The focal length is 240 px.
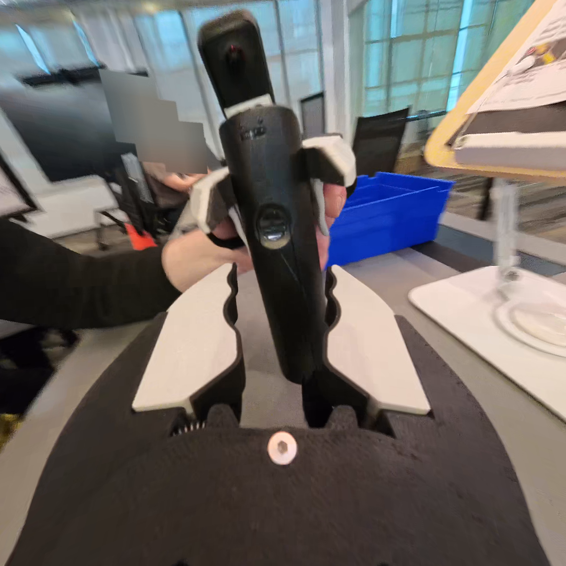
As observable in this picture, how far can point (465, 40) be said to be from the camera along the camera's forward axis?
4.363 meters

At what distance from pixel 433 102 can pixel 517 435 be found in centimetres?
663.0

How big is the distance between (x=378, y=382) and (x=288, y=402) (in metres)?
0.178

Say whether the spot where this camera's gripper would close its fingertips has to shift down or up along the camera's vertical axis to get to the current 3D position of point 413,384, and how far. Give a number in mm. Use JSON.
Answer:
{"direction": "down", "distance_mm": 37}

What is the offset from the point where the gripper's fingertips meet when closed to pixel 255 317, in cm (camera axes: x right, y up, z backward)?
(-4.0, -5.8, -19.4)

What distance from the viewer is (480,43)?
4.399m

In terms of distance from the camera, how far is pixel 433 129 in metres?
4.692

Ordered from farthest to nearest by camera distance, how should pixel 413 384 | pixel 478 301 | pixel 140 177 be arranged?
pixel 140 177
pixel 478 301
pixel 413 384

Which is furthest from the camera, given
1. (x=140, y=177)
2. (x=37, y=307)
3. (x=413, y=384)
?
(x=140, y=177)

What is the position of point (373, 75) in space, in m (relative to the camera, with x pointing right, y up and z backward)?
(1.651, 3.800, -4.339)

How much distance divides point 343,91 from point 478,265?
17.104 feet

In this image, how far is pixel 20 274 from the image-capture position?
291 millimetres

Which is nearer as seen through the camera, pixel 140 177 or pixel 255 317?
pixel 255 317

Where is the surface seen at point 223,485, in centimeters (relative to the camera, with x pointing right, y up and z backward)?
(-1.1, -3.8, -4.4)

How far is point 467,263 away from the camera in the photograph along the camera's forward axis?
1.193 feet

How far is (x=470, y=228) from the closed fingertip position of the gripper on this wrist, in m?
0.499

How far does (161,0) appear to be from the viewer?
3.271 meters

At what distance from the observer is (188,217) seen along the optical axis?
1.278 metres

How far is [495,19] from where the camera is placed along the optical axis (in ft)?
13.815

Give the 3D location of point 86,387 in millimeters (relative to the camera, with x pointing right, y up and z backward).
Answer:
(-232, -124, -281)

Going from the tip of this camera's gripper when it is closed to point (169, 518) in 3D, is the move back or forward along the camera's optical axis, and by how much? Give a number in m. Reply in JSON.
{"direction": "back", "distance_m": 0.104}

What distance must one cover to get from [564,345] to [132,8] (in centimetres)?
553.9

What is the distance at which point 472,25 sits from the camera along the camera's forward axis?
4.281 m

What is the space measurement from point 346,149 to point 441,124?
259 millimetres

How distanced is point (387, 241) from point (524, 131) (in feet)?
0.748

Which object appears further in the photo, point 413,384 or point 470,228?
point 470,228

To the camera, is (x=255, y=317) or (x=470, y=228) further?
(x=470, y=228)
